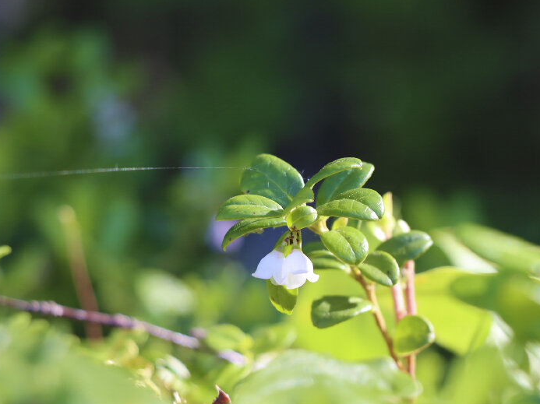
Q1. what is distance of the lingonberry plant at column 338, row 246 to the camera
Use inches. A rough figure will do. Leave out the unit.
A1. 7

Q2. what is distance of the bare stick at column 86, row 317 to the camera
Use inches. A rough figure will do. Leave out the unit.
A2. 9

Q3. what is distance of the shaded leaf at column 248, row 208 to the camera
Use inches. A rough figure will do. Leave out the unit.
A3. 7

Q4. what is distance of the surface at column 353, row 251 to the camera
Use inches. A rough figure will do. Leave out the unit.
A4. 7

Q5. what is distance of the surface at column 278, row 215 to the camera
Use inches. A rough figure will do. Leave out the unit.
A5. 7

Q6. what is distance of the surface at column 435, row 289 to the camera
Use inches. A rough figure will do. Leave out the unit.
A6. 9

